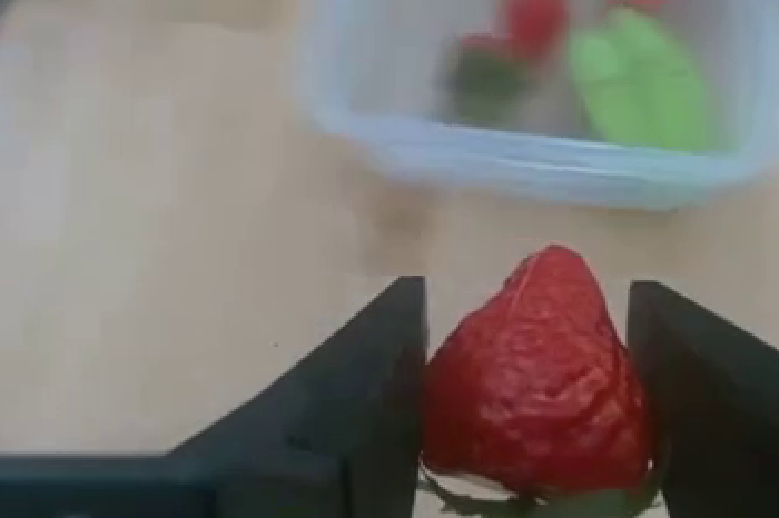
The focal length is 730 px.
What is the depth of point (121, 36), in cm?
34.9
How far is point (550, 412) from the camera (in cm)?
9.0
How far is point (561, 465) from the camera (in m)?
0.089
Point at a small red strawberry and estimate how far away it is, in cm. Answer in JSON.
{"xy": [533, 1], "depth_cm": 32.0}
